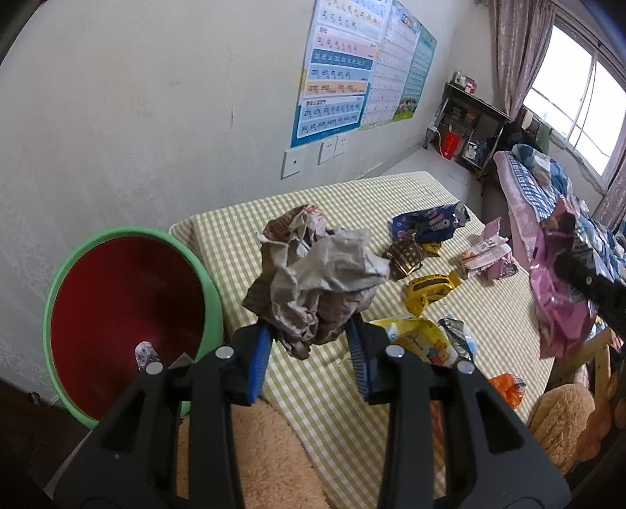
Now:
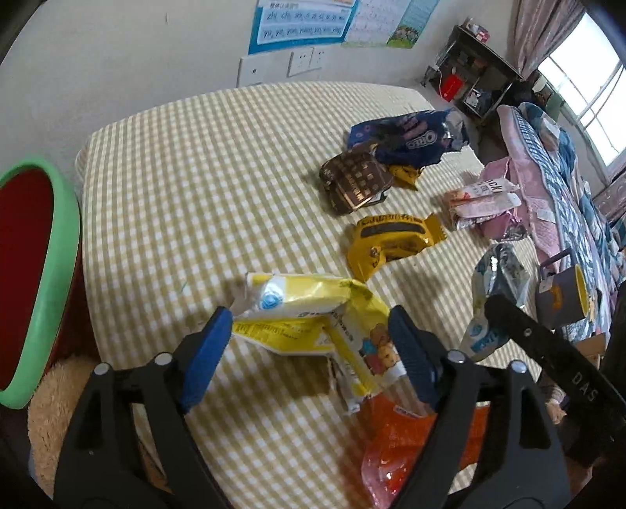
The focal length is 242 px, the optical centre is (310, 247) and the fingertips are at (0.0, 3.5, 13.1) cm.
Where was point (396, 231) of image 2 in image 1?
[433, 284]
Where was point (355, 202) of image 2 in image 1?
[407, 271]
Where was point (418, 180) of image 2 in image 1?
[439, 250]
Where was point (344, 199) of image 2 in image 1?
[400, 269]
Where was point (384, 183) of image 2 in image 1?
[422, 256]
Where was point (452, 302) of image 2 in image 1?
[471, 324]
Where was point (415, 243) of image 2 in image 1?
[444, 289]
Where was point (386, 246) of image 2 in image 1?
[428, 294]
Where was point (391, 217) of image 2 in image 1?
[429, 277]
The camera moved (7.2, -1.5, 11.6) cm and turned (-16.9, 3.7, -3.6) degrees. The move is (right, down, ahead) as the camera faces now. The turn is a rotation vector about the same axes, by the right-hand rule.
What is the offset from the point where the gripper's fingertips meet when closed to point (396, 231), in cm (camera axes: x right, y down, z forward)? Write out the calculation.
Same point in image 1: (433, 284)
Lens distortion: too large to triangulate
Depth by eye ≈ 16.0 cm
Right of the camera ≈ 5.9 cm
Down from the camera ≈ -1.1 cm
Offset = (right, down, depth) − fingertips = (5.9, -1.1, 16.0) − (0.0, 3.5, 13.1) = (5.9, -4.6, 2.9) cm
Between the fingers? no
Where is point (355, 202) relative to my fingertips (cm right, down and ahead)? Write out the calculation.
Same point in image 1: (407, 271)
Lens distortion: too large to triangulate
Depth by eye ≈ 18.5 cm
Right of the camera = (x − centre x) × depth / focal length = (355 − 310) × 18.5 / 242 = 3.4 cm
Down from the camera = (y − centre y) × depth / focal length = (202 − 247) × 18.5 / 242 = -3.4 cm
Offset = (right, down, depth) − fingertips = (3.4, -3.4, 18.5) − (0.0, 3.5, 13.1) = (3.4, -6.9, 5.4) cm
Between the fingers? no
